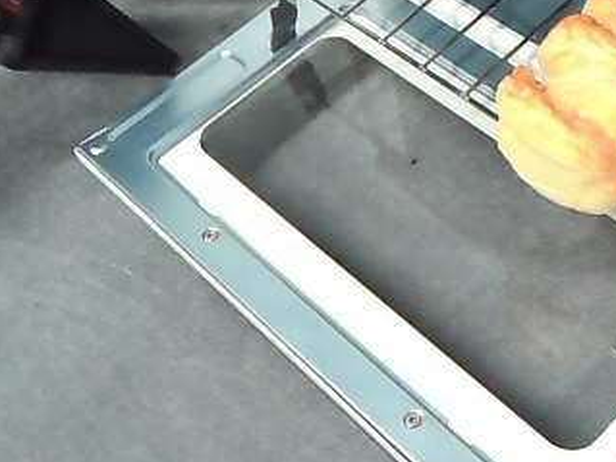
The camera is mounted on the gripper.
* **distant one of the surface at (578, 238), the dark wedge at (87, 16):** the dark wedge at (87, 16)
* **the surface at (389, 358) observed depth:** 32.8 cm
* **measured depth of the surface at (516, 433):** 30.2 cm
